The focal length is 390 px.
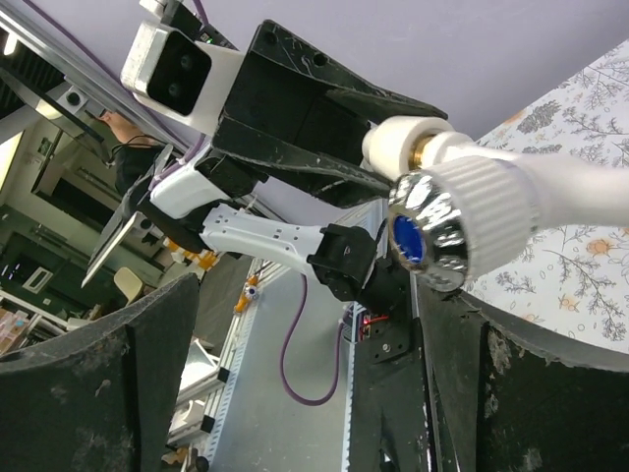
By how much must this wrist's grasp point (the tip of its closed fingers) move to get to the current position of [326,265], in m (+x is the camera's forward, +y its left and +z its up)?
(0.344, -0.020, -0.019)

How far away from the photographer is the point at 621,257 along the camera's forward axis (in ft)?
1.19

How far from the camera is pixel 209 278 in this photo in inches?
191.33

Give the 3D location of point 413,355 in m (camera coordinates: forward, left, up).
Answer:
(0.482, -0.126, -0.148)

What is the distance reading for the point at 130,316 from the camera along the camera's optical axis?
10.1 cm

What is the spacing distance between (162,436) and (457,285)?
0.10 meters

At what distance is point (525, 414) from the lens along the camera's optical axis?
0.250ft

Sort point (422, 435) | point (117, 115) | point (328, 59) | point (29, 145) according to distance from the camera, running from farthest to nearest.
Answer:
point (29, 145)
point (117, 115)
point (422, 435)
point (328, 59)

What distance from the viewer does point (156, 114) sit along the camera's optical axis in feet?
2.51

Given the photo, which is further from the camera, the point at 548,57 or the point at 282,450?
the point at 548,57

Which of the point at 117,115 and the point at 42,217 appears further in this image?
the point at 42,217

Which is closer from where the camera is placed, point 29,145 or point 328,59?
point 328,59

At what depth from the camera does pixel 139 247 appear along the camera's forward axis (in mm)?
5186

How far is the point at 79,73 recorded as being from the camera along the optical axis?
70.9 cm

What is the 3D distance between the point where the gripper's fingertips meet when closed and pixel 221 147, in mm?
121

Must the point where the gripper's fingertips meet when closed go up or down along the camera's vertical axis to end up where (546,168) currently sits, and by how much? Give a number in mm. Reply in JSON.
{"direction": "up", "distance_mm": 39}

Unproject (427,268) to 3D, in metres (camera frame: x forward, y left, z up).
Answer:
(0.111, -0.033, -0.009)

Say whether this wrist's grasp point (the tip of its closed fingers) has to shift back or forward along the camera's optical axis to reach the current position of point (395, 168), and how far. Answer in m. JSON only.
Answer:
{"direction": "forward", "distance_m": 0.038}

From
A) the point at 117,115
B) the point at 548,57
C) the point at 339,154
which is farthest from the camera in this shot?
the point at 117,115

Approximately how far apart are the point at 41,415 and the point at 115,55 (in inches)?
31.72

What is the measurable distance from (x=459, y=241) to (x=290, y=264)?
44.4 centimetres

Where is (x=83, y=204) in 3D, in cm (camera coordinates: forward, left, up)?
(479.1, 288.3, 41.8)

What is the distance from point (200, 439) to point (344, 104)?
77.3 cm

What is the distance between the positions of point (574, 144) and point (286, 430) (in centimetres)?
57.0

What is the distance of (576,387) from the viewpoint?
2.43 inches

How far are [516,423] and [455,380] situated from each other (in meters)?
0.03

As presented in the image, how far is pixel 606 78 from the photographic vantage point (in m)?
0.51
